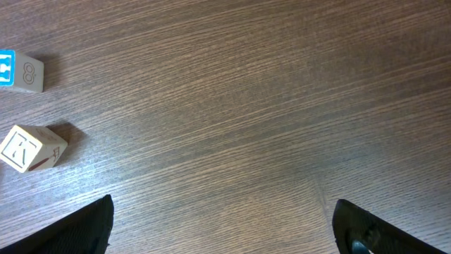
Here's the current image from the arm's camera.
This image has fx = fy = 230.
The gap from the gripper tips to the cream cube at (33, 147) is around 181 mm.
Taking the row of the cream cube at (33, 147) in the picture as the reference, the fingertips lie below it.
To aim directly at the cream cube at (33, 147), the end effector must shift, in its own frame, down.
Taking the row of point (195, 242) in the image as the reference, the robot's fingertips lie above it.
